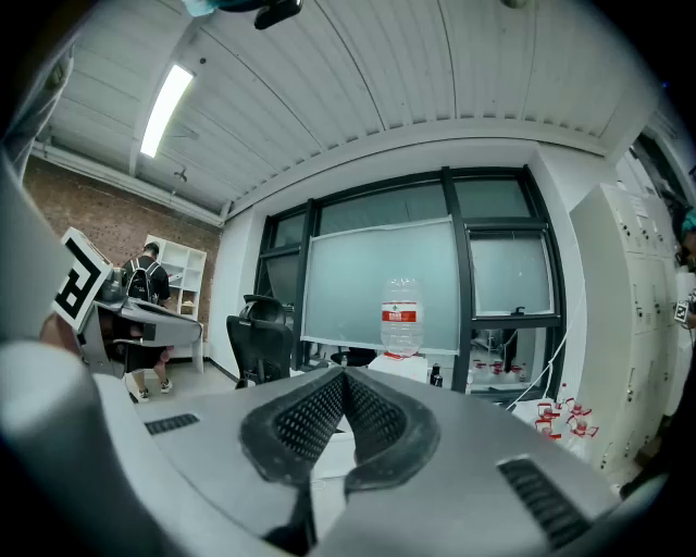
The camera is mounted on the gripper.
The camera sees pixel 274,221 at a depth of 2.38 m.
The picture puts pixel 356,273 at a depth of 1.63 m.
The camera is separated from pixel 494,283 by 1.07 m.
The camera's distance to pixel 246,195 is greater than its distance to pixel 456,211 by 0.96 m.
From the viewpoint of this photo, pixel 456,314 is 1.19 m away.
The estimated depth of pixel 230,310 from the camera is 2.00 m.
